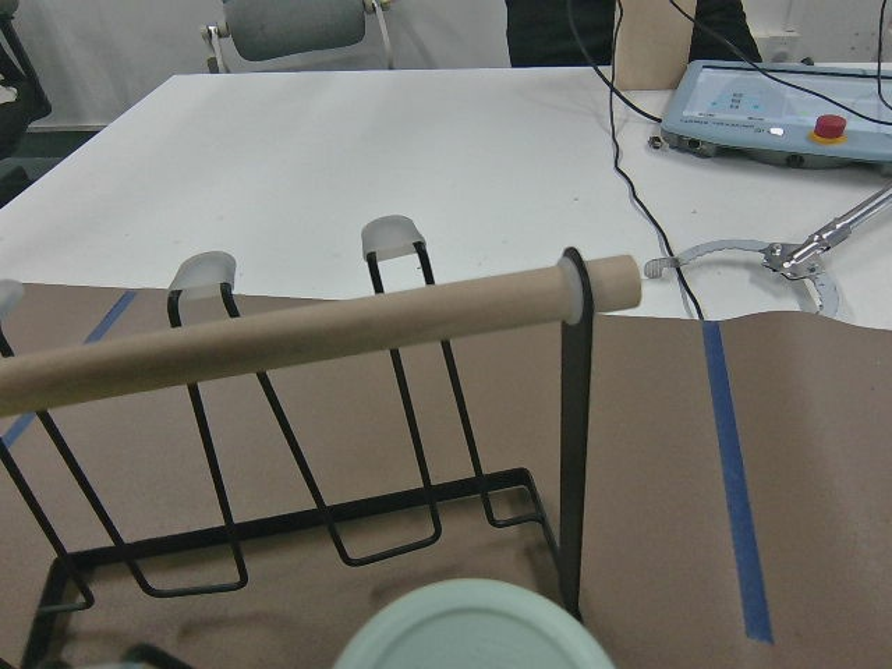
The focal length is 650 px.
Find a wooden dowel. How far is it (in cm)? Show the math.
Pixel: (322, 336)
Endpoints: (284, 310), (293, 366)
Size in the image = √((293 − 284)² + (366 − 310)²) = 57 px
True size ≈ 1.4 cm
Distance from the camera = focal length × true size / size in the image = 650 × 1.4 / 57 = 16.0 cm
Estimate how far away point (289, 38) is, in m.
1.986
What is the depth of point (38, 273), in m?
0.699
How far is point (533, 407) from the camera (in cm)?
36.0
